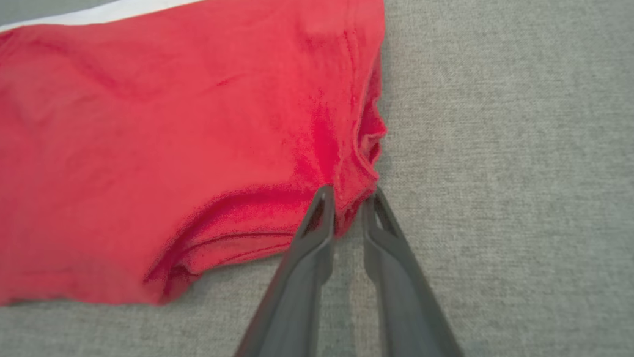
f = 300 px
From the camera, how far is point x=479, y=339? Round it. Answer: Approximately 9 centimeters
How far from the camera would you say point x=579, y=67 is? Round it. Answer: Approximately 12 centimeters
How far back from the lens is point x=533, y=332? Round it. Answer: Approximately 9 centimeters
